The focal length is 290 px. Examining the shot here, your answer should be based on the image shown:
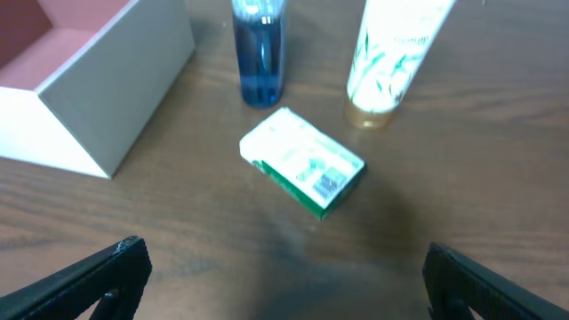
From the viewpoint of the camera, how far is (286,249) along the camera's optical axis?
0.21m

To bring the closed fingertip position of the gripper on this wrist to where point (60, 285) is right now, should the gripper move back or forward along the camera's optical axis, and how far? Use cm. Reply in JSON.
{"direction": "back", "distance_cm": 3.7}

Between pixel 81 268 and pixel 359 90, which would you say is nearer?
pixel 81 268

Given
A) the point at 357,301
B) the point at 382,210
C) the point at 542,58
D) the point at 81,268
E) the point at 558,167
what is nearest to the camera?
the point at 81,268

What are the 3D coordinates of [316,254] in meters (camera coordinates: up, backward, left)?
(-0.069, -0.206, -0.024)

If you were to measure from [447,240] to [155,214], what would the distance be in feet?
0.73

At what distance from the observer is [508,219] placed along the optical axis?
0.23 metres

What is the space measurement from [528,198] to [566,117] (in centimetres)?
12.8

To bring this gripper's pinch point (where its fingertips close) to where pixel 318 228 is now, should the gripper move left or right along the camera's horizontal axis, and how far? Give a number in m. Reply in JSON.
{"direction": "right", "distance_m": 0.028}

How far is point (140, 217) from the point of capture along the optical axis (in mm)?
219

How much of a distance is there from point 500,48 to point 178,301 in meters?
0.45

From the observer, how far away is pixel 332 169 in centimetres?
21.8

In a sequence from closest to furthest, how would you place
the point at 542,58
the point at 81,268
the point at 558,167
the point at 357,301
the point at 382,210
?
the point at 81,268
the point at 357,301
the point at 382,210
the point at 558,167
the point at 542,58

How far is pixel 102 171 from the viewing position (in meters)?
0.23

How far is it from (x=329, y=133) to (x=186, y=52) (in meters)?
0.19

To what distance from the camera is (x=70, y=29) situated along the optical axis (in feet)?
1.18

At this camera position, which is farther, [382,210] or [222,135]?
[222,135]

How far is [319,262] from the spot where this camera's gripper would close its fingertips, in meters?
0.12

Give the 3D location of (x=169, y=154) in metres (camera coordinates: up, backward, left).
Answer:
(0.004, -0.254, 0.099)

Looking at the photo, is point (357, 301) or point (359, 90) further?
point (359, 90)

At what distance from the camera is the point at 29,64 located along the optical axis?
1.045ft

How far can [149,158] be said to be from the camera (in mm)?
251

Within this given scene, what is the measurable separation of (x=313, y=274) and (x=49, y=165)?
23.4cm

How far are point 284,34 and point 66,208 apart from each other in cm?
22.5

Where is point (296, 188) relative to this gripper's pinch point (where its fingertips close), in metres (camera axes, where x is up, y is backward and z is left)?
(0.013, -0.117, -0.011)

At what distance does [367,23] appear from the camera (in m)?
0.20

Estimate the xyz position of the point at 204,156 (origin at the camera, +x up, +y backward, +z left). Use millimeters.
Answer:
(2, -254, 69)
